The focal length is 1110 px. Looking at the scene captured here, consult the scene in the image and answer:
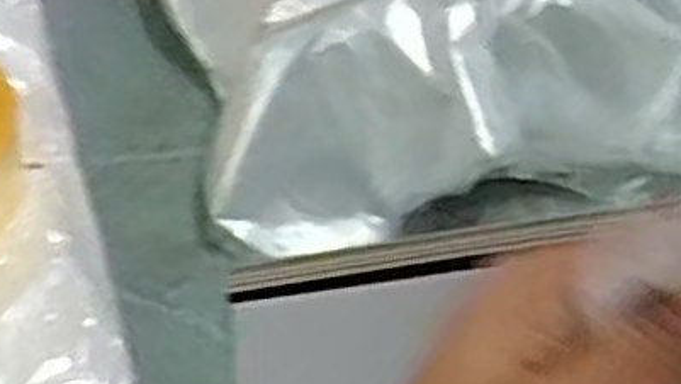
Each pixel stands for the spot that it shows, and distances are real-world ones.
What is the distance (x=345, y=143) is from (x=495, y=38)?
96 millimetres

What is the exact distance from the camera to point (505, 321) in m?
0.220

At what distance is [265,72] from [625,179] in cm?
23.0

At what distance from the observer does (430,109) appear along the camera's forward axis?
0.577 metres

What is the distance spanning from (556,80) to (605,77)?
0.098 feet

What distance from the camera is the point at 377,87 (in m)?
0.575

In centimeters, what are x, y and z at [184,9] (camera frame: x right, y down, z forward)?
(-9.6, -11.3, 67.7)

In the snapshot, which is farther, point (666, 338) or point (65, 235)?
point (65, 235)

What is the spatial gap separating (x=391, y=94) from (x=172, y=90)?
0.578ft

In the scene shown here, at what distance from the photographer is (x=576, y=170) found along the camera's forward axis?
64.0 cm

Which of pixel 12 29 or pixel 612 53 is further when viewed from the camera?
pixel 12 29

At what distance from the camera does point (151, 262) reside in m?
0.591

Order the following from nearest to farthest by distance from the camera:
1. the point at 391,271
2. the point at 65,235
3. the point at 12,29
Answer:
1. the point at 391,271
2. the point at 65,235
3. the point at 12,29

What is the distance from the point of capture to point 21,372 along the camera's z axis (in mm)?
529

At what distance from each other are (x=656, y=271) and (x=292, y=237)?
0.392 m

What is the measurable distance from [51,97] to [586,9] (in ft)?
1.023

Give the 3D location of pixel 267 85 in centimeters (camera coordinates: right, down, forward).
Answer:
(-3.9, -5.6, 58.3)

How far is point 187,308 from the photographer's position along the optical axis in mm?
572

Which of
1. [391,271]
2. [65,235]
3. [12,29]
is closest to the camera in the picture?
[391,271]

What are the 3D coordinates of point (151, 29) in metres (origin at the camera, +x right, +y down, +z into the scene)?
(-0.126, -0.109, 0.737)

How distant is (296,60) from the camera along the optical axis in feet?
1.884

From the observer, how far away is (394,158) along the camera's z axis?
1.945 feet

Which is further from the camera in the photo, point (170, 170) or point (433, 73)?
point (170, 170)
